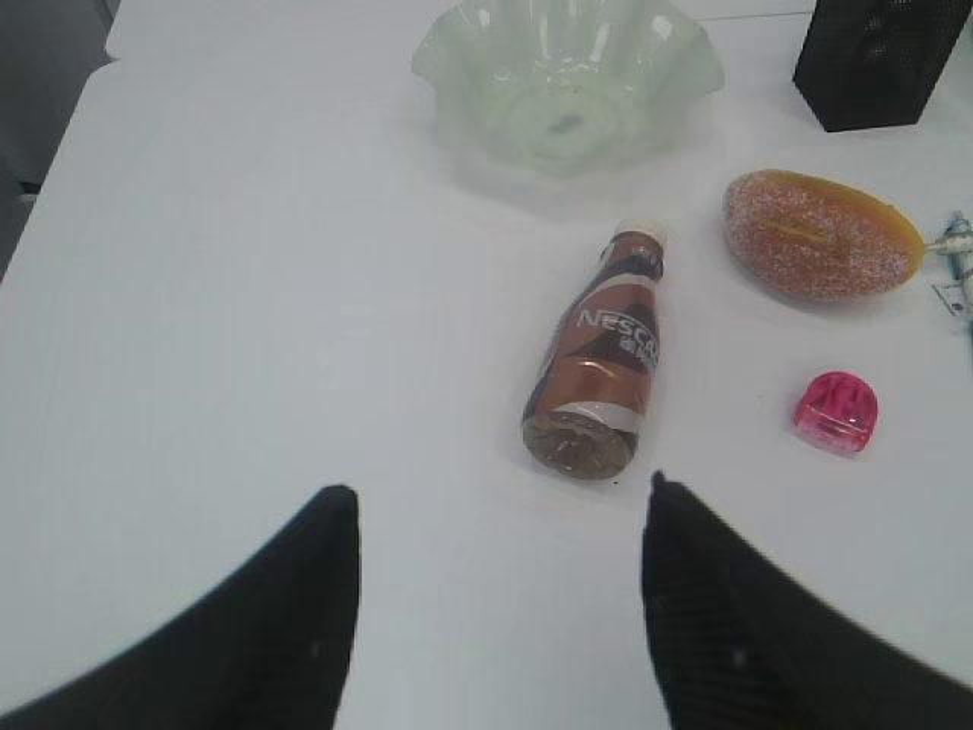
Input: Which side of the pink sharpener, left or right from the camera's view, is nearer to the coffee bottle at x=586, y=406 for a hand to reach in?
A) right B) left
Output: B)
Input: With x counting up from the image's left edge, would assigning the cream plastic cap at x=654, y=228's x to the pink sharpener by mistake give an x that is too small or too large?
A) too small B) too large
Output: A)
